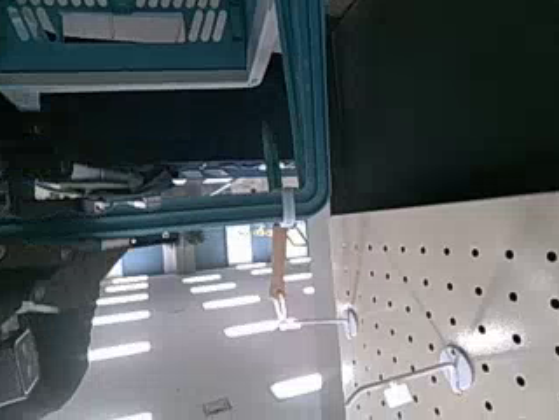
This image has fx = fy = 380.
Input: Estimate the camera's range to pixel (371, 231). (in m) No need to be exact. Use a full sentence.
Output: Along the camera's viewing axis, pixel (371, 231) is 0.41 metres out.
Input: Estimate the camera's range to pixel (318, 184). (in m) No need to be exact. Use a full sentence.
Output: Along the camera's viewing axis, pixel (318, 184) is 0.15 metres out.
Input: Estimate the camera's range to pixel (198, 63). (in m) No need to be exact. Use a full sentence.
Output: Along the camera's viewing axis, pixel (198, 63) is 0.30 metres out.
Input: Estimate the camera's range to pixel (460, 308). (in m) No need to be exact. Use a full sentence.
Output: Along the camera's viewing axis, pixel (460, 308) is 0.30 metres out.
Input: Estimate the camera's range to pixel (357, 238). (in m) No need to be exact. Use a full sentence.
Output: Along the camera's viewing axis, pixel (357, 238) is 0.44 metres out.
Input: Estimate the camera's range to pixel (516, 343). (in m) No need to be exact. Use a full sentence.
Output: Along the camera's viewing axis, pixel (516, 343) is 0.25 metres out.
